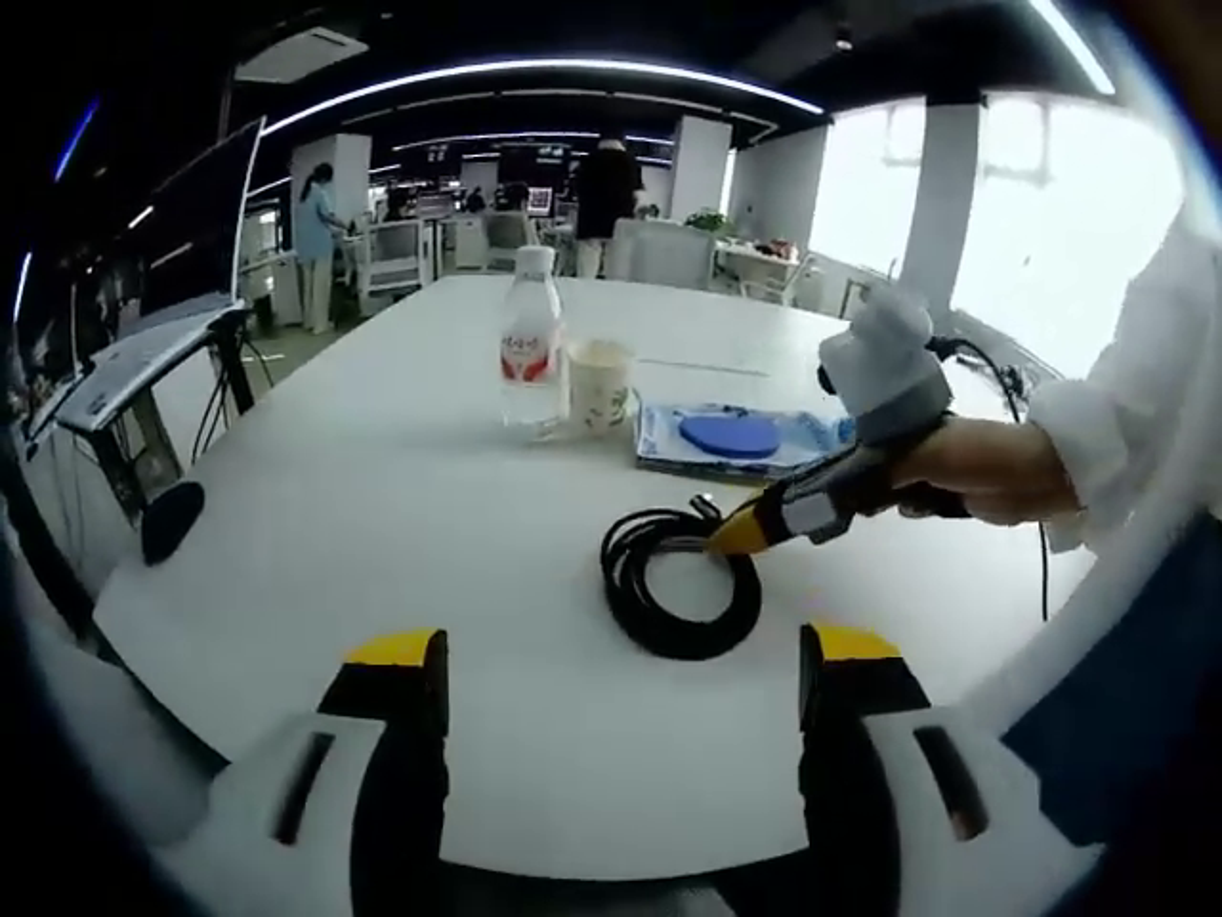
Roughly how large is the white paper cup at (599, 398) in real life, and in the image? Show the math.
Actual span ≈ 9.3 cm
Edges: (599, 341), (599, 434)
Span in the image = 434 − 341 = 93 px
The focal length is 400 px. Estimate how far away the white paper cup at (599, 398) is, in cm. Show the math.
Depth = focal length × actual span ÷ span in the image = 400 × 9.3 ÷ 93 = 40.0 cm
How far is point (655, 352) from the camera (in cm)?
60.7
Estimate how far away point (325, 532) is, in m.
0.246
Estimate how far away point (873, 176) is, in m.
2.535
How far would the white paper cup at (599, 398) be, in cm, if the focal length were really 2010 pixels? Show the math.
Depth = focal length × actual span ÷ span in the image = 2010 × 9.3 ÷ 93 = 201.0 cm
